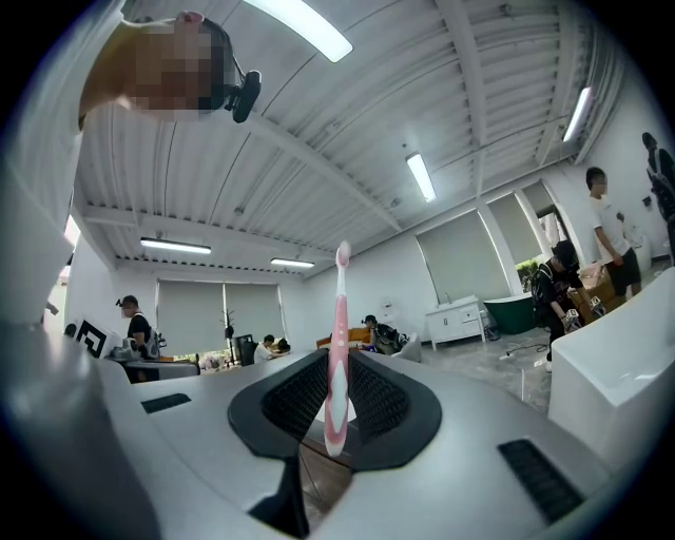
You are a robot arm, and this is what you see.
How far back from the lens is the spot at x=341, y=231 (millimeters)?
3446 mm
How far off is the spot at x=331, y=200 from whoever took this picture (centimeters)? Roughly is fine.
243 cm
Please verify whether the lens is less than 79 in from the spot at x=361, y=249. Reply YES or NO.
NO
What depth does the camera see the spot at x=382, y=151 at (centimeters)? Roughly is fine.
167 cm
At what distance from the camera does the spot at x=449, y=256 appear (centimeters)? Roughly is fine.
307 cm
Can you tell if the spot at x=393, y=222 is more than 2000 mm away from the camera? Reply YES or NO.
YES
